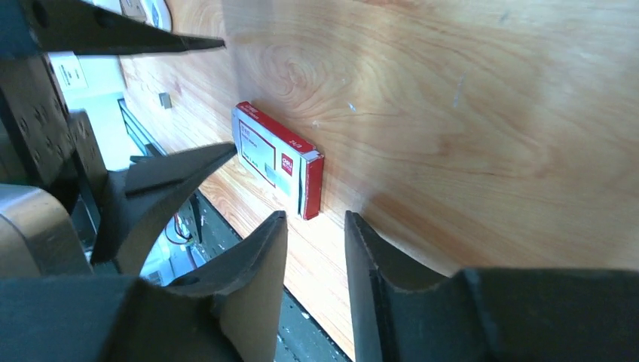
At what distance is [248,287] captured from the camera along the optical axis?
7.7 centimetres

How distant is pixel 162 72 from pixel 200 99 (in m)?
0.102

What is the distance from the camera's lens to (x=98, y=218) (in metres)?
0.157

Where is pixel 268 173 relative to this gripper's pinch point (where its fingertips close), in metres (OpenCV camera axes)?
(-0.021, -0.021, 0.035)

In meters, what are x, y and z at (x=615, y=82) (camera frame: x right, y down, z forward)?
(0.063, -0.020, 0.067)

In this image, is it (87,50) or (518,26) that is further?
(87,50)

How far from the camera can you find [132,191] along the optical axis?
166 mm

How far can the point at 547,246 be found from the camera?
0.290ft

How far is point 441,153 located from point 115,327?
98 millimetres

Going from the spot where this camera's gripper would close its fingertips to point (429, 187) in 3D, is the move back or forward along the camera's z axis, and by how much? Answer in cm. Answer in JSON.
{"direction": "back", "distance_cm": 3.6}

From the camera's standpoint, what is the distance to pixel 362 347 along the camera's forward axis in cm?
10.5

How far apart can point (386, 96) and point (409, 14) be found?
1.07 inches

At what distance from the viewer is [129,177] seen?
18.0 cm

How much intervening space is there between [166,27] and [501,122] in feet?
0.887

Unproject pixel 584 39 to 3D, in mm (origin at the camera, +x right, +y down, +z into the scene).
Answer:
(58, -30, 69)

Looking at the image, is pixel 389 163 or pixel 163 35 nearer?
pixel 389 163

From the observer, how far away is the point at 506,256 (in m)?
0.099

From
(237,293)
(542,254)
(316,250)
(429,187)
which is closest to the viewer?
(237,293)

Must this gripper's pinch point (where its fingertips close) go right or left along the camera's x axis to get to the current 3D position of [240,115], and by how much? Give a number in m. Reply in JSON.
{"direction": "left", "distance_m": 0.040}

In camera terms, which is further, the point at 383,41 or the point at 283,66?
the point at 283,66

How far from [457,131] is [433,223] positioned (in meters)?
0.036

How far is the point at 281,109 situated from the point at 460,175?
0.103m

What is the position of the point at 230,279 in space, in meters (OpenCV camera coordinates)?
(-0.019, 0.023, 0.073)

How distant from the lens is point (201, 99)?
0.879 feet

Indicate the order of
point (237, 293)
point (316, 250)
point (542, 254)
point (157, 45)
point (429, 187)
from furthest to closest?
point (316, 250)
point (157, 45)
point (429, 187)
point (542, 254)
point (237, 293)

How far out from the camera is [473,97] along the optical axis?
9.1 centimetres

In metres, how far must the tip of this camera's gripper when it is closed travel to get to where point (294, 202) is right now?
0.023
